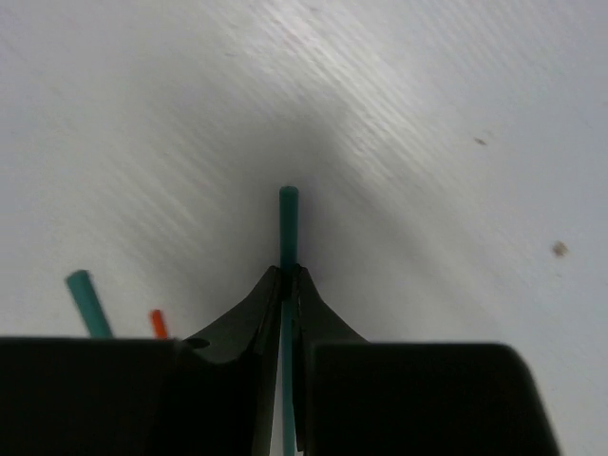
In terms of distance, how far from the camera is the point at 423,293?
152 millimetres

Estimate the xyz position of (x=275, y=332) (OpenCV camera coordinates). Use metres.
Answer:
(-0.009, 0.031, 0.116)

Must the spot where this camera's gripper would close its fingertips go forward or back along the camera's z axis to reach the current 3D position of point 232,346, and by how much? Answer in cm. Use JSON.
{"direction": "back", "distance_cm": 7.7}

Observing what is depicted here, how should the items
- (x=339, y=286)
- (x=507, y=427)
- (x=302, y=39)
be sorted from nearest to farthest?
(x=507, y=427)
(x=302, y=39)
(x=339, y=286)

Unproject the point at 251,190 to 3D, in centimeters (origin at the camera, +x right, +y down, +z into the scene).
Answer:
(-2.0, -1.6, 14.0)

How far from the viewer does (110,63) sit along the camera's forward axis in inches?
5.02

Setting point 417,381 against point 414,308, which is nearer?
point 417,381

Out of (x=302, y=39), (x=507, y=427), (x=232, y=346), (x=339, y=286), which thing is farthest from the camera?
(x=339, y=286)

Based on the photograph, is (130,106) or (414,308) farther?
(414,308)

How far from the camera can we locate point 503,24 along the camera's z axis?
12.4cm

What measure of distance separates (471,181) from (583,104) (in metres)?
0.046

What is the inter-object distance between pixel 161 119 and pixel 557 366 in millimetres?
193

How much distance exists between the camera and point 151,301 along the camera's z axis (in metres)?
0.153

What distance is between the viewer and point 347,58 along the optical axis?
0.127 m

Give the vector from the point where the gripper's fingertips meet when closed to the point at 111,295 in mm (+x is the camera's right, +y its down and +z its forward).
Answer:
(-73, 9, 3)

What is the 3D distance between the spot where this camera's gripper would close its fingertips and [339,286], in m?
0.021

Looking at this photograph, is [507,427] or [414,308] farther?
[414,308]

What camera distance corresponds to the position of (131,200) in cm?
14.1

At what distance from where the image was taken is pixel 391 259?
148mm

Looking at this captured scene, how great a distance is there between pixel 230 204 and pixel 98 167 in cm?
5.1

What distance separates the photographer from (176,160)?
0.137m

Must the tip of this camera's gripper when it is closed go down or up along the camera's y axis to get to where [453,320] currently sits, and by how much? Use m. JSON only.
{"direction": "down", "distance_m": 0.020}

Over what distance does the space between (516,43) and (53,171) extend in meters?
0.172

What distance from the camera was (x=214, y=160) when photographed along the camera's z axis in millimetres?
137

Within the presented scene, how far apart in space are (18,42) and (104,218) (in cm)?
6.5

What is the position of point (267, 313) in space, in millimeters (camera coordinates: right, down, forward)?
(-10, 21, 97)

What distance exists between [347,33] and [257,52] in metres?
0.031
